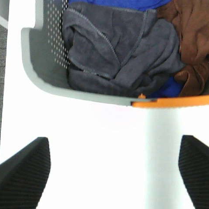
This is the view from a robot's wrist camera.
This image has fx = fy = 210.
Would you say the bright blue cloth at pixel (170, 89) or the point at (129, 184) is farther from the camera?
The farther one is the point at (129, 184).
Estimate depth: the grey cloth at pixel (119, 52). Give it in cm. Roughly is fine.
I'd estimate 36cm.
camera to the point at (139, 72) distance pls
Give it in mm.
It's 327mm away.
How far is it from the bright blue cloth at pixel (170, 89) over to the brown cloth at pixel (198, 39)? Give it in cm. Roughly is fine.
Roughly 8cm.
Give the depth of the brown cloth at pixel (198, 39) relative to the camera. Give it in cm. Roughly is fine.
Around 32cm.
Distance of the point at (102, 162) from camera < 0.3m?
No
